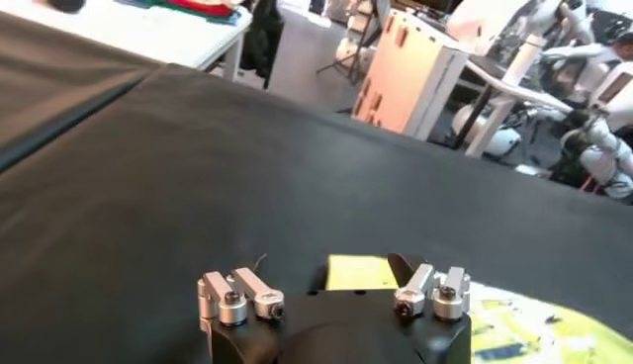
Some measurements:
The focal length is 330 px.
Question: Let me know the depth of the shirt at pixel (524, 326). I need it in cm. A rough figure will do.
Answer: 27cm

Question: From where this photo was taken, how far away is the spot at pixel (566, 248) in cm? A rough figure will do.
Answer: 47cm

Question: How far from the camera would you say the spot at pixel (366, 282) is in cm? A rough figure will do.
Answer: 29cm

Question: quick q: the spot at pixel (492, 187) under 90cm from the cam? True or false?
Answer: true

